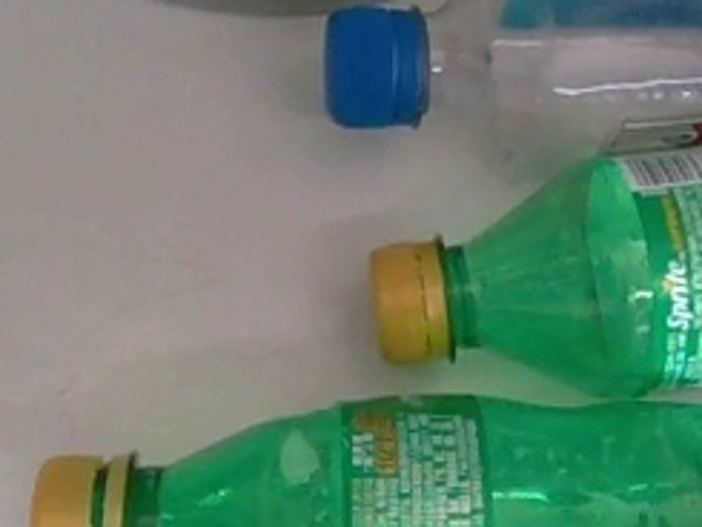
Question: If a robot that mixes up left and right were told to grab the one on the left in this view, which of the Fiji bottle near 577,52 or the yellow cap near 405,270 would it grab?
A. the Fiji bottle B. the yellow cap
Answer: A.

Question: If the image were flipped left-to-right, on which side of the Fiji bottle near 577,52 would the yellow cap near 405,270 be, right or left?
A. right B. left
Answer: A.

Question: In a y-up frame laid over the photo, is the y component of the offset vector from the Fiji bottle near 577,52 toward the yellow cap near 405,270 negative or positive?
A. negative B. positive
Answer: A.

